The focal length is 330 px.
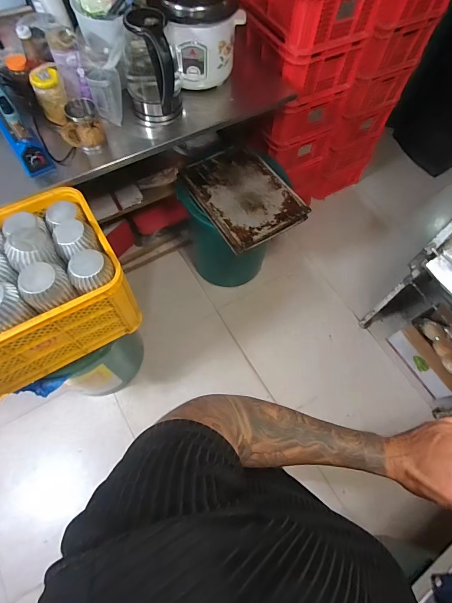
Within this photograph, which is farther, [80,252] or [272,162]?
[272,162]

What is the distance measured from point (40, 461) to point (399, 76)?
7.068ft

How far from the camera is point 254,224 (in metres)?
1.209

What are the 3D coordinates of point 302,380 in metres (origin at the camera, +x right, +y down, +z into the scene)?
(0.343, 0.355, 1.502)

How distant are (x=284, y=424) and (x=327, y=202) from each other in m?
1.501

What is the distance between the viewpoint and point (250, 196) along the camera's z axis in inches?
49.73

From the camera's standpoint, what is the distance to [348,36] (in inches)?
42.22

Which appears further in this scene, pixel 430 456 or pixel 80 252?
pixel 80 252

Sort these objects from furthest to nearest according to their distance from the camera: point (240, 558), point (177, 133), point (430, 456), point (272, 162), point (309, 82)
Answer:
point (272, 162) → point (309, 82) → point (177, 133) → point (430, 456) → point (240, 558)

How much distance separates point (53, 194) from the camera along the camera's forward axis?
2.947 ft

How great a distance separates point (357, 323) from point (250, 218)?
0.790m

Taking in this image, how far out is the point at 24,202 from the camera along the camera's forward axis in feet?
2.822

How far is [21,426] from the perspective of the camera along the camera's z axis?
4.467 ft

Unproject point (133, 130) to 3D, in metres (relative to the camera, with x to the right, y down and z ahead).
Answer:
(-0.283, -0.524, 1.023)

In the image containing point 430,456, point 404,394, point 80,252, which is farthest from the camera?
point 404,394

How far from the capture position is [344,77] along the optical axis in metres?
1.220

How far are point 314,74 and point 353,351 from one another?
114.3 cm

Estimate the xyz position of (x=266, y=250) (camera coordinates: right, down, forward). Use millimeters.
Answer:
(201, -250, 1629)

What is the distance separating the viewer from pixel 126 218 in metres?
1.616

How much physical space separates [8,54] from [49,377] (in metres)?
0.926

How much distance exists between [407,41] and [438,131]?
80.5cm

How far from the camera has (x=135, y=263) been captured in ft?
5.769

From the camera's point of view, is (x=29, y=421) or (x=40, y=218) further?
(x=29, y=421)
